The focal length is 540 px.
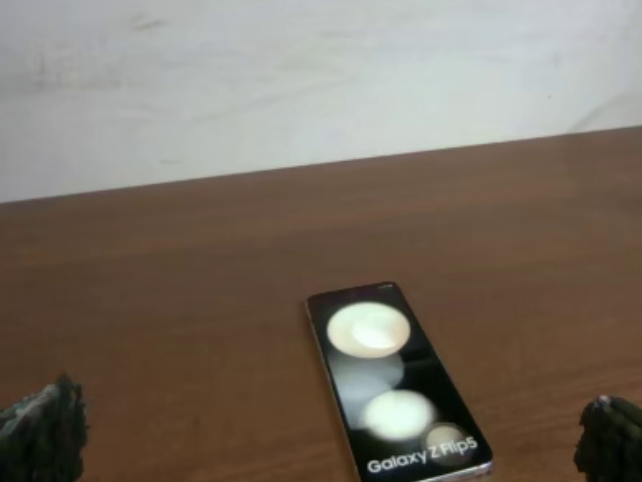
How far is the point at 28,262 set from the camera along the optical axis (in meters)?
0.484

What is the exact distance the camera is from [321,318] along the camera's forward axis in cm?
37.9

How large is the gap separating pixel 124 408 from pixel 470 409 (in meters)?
0.206

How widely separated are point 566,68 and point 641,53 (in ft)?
0.324

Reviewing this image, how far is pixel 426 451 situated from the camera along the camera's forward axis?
0.282m

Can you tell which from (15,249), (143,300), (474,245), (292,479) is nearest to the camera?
(292,479)

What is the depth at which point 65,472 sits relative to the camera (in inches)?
3.62

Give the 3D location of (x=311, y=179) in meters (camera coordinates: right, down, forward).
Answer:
(-0.009, -0.068, 0.596)

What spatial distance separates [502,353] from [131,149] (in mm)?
442

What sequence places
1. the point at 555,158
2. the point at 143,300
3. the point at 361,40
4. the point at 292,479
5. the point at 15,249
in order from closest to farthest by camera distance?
1. the point at 292,479
2. the point at 143,300
3. the point at 15,249
4. the point at 361,40
5. the point at 555,158

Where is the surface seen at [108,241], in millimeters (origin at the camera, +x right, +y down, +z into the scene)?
(-198, 0, 511)

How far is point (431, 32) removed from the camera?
0.578 m

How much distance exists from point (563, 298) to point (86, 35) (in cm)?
49.5

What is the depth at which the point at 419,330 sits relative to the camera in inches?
14.23

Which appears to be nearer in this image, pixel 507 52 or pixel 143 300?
pixel 143 300

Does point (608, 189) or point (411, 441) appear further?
point (608, 189)

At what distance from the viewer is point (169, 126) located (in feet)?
1.923

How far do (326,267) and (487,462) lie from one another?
213mm

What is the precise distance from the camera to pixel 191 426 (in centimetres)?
31.5

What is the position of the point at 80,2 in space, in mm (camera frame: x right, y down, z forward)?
(-228, -227, 513)

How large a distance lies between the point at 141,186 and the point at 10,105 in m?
0.148

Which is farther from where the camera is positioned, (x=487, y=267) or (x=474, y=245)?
(x=474, y=245)

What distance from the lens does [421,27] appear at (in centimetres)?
57.4
